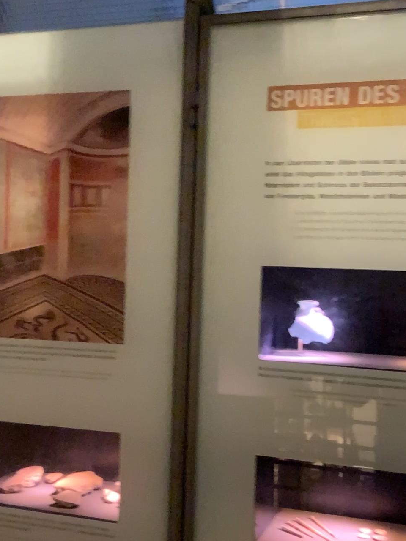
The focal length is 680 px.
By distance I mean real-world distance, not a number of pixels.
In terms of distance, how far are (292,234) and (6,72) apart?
62cm

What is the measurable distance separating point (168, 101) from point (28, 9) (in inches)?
12.5

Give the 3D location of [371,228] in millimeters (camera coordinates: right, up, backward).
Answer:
(258, 65, -1025)

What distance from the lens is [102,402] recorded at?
1188 millimetres

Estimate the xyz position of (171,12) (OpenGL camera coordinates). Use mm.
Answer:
(-53, 437, -1134)

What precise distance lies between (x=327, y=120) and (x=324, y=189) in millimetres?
110

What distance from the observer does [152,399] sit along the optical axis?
3.79 feet

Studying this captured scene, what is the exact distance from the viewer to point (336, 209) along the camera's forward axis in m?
1.04

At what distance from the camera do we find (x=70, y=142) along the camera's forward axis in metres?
1.21

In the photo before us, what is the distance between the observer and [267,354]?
109 centimetres

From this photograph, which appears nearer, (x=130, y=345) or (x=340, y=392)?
(x=340, y=392)

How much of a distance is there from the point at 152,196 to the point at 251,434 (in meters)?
0.42

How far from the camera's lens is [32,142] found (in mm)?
1237

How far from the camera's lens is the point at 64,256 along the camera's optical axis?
1214mm

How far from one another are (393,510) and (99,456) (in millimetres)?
593

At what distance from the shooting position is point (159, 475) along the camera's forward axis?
1.15 meters

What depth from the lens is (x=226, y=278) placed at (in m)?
1.10

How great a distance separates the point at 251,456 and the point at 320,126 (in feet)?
1.75

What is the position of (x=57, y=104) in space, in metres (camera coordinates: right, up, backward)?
(-0.26, 0.30, -1.22)

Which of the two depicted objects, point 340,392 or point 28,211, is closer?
point 340,392
